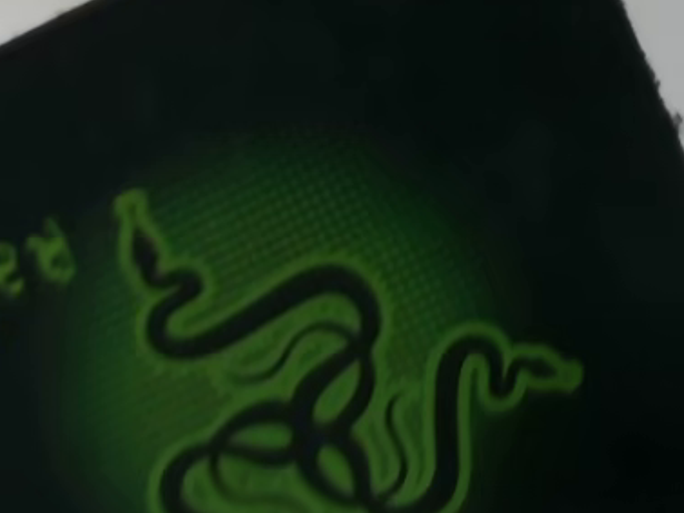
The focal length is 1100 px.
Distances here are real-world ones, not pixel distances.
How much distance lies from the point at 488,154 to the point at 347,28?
58 millimetres

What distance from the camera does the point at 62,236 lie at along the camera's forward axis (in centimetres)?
34.3

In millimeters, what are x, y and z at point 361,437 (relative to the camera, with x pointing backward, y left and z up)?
(-343, -6, -57)

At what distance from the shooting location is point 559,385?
34.2cm

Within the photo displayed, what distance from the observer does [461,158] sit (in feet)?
1.116

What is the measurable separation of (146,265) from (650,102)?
0.534 ft

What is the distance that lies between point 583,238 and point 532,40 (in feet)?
0.204

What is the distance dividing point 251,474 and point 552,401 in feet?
0.321

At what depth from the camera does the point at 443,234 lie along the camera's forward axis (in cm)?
34.1

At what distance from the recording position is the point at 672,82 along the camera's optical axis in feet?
1.115

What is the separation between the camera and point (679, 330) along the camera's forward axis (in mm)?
341

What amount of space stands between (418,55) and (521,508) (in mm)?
145

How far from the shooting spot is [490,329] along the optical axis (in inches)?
13.45

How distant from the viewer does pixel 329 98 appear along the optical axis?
0.340 metres

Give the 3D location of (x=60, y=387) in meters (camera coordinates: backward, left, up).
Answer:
(-0.345, 0.087, -0.041)

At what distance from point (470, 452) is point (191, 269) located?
0.105 meters

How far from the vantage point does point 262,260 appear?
0.342m

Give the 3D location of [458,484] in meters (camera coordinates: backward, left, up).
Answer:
(-0.343, -0.037, -0.072)
